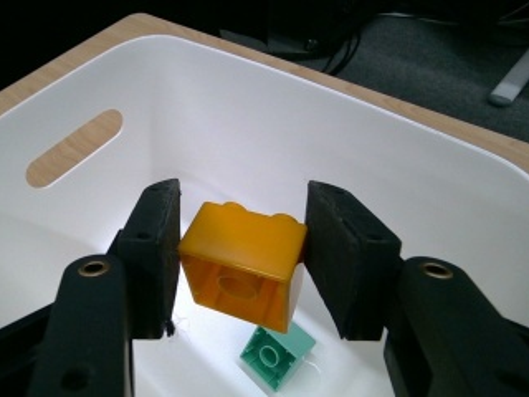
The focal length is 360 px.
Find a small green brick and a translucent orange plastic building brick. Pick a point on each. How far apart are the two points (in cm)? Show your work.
Small green brick: at (275, 353), depth ~ 23.8 cm
Translucent orange plastic building brick: at (245, 262), depth ~ 9.5 cm
Gap across the image ~ 9.2 cm
Depth gap = 23.8 - 9.5 = 14.3 cm
Total distance = sqrt(gap across the image**2 + depth gap**2) = sqrt(9.2**2 + 14.3**2) = 17.0 cm
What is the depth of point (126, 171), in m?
0.30
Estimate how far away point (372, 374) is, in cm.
23.1
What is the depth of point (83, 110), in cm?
25.1
